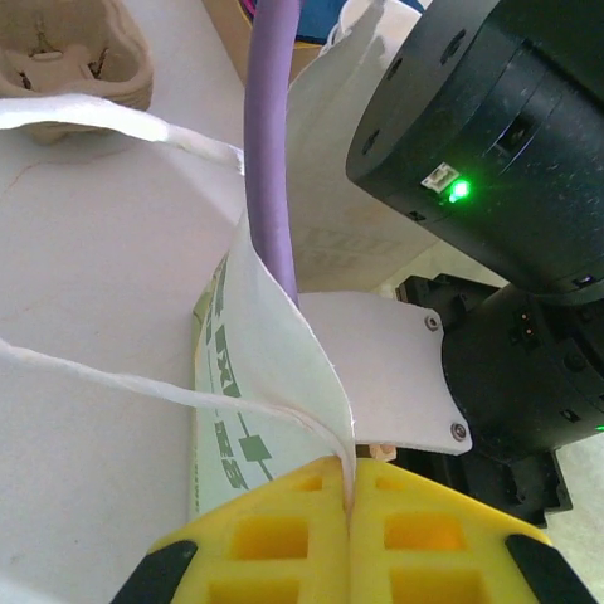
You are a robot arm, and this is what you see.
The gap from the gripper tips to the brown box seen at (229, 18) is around 446mm.
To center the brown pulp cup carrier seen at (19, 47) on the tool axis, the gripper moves 222mm to the left and 83mm up.
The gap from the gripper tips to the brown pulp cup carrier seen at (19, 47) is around 384mm.
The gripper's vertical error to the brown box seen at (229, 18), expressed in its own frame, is 109mm up.
